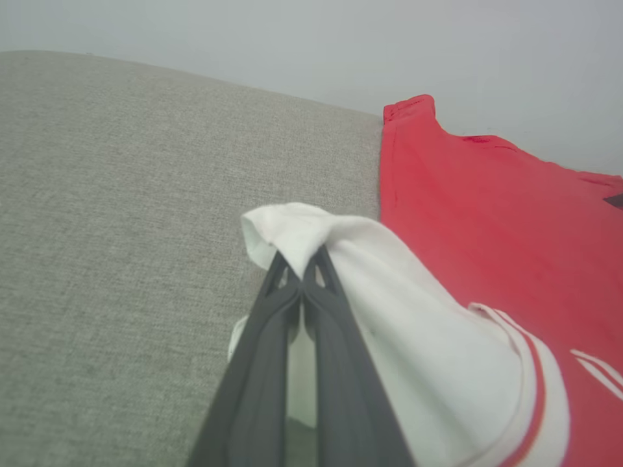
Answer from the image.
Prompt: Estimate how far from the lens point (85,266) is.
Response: 14 cm

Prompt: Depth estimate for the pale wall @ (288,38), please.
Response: 46 cm

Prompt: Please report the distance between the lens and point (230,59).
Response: 48 cm

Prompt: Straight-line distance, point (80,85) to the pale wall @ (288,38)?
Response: 30 cm

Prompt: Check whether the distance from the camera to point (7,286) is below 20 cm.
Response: yes

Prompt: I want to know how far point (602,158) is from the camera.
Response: 58 cm

